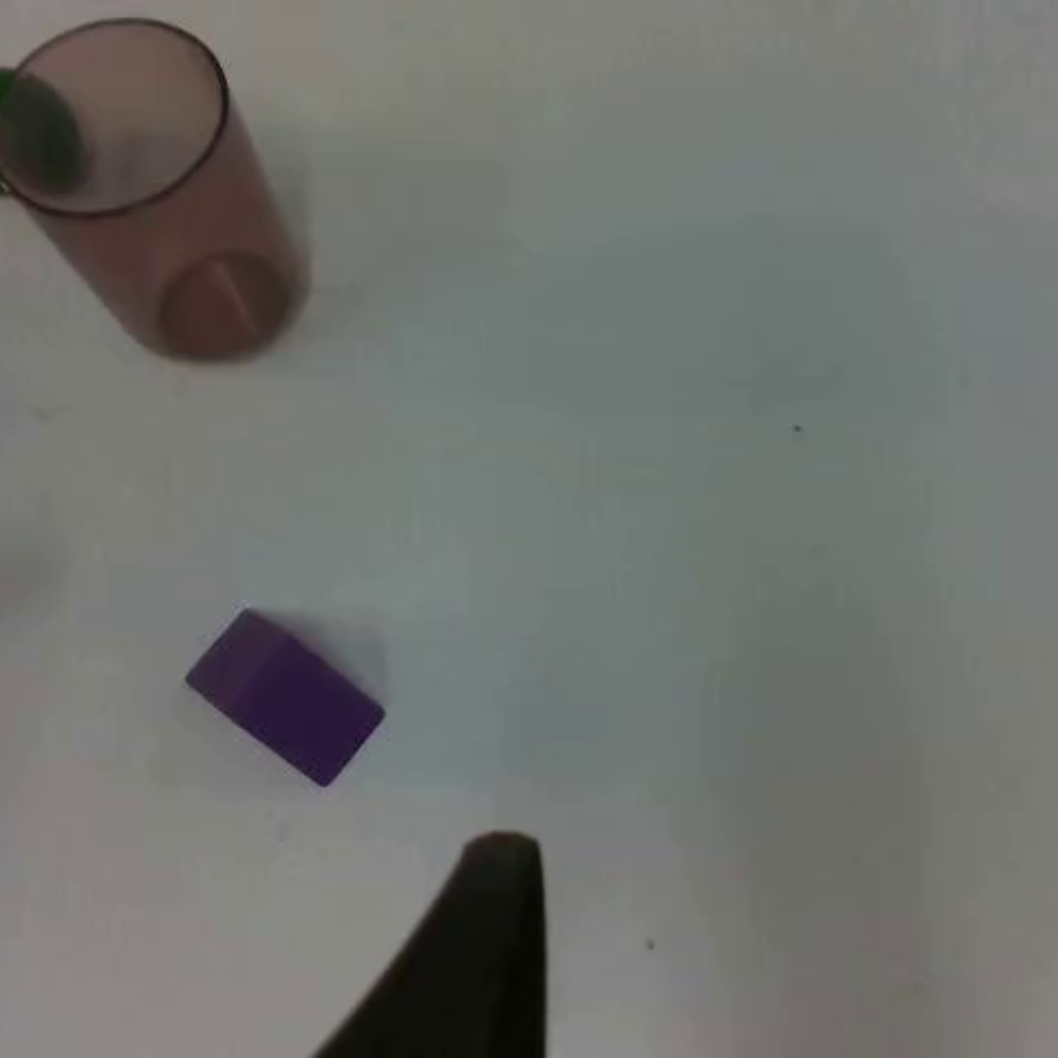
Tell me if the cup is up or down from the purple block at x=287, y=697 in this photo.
Up
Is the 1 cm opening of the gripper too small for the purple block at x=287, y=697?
Yep
